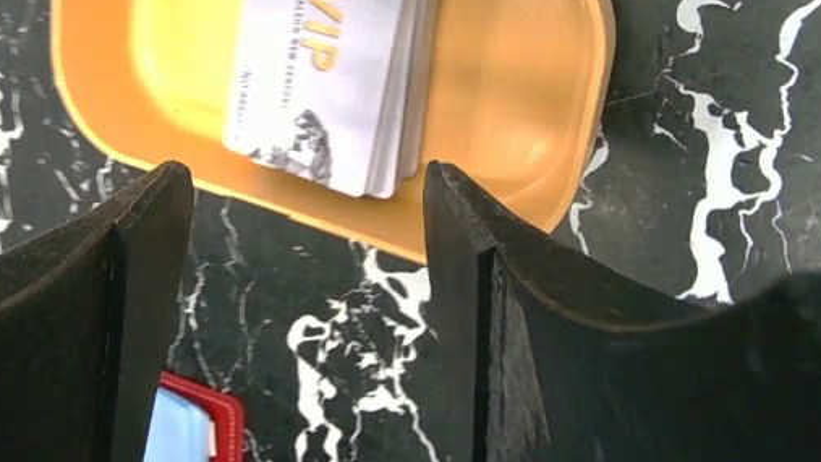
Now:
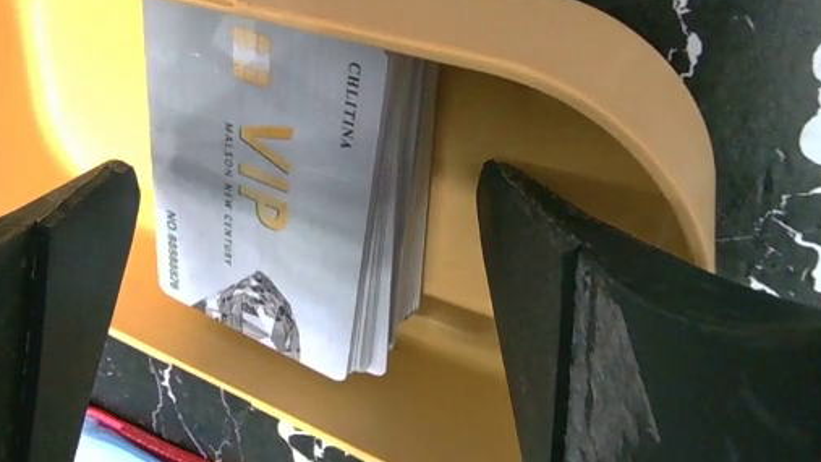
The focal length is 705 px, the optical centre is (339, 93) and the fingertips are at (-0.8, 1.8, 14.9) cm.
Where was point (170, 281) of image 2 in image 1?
[234, 135]
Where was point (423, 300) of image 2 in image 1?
[419, 164]
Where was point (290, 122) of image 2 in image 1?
out of view
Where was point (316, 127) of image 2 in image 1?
out of view
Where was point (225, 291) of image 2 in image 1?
[279, 134]
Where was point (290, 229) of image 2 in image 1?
[336, 68]
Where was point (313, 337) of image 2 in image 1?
[343, 159]
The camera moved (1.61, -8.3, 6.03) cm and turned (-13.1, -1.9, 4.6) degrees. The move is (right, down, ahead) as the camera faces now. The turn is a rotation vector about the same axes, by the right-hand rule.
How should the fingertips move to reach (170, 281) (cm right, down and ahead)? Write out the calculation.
Same point in image 1: (234, 135)
Lens distortion: small
Without the rotation = (234, 135) rotated by (13.1, 1.9, -4.6) degrees = (254, -20)
Shift in y = -20 - 281 = -301 px
Pixels from centre = -20 - 93 = -113 px
Depth = (focal length · move down - pixels from centre · move ahead) / shift = (705 · (-8.3) - (-113) · 6.03) / (-301) = (-5851.5 - (-681.39)) / (-301) = -5170.11 / (-301) = 17.2 cm
Right of the camera = (x - centre x) · depth / focal length = (170 - 339) · 17.2 / 705 = -4.1 cm
Down from the camera = (y - centre y) · depth / focal length = (281 - 93) · 17.2 / 705 = 4.6 cm
Offset = (right, down, depth) - fingertips = (-4.1, 4.6, 17.2) - (-0.8, 1.8, 14.9) = (-3.3, 2.8, 2.3) cm
Between the fingers? no
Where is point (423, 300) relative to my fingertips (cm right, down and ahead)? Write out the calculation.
Same point in image 1: (419, 164)
Lens distortion: small
Without the rotation = (419, 164) rotated by (13.1, 1.9, -4.6) degrees = (442, -6)
Shift in y = -6 - 300 = -306 px
Pixels from centre = -6 - 93 = -99 px
Depth = (focal length · move down - pixels from centre · move ahead) / shift = (705 · (-8.3) - (-99) · 6.03) / (-306) = (-5851.5 - (-596.97)) / (-306) = -5254.53 / (-306) = 17.2 cm
Right of the camera = (x - centre x) · depth / focal length = (423 - 339) · 17.2 / 705 = 2.0 cm
Down from the camera = (y - centre y) · depth / focal length = (300 - 93) · 17.2 / 705 = 5.1 cm
Offset = (right, down, depth) - fingertips = (2.0, 5.1, 17.2) - (-0.8, 1.8, 14.9) = (2.8, 3.3, 2.3) cm
Between the fingers? no
